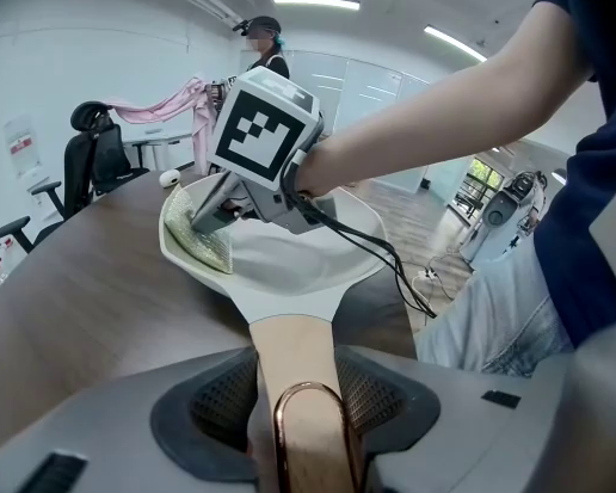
**Question:** Is the point at [160, 341] set back farther from the camera than the point at [270, 272]? Answer yes or no.
**Answer:** No.

**Question:** Between the point at [125, 230] and the point at [346, 180], which is at greater depth?
**Answer:** The point at [125, 230].

**Question:** please estimate depth for the white pan near [316, 275]
Use m. A rough figure will do.
**Answer:** 0.27 m.

**Question:** checking depth order, the point at [308, 217] or the point at [454, 250] nearer the camera?
**Answer:** The point at [308, 217].

**Question:** Distance, the white pan near [316, 275] to the point at [125, 230] in m? A rough figure will do.
**Answer:** 0.38 m.

**Question:** How far off is the point at [250, 161] from whoever took this picture in m? A rough figure will do.
**Answer:** 0.13 m.

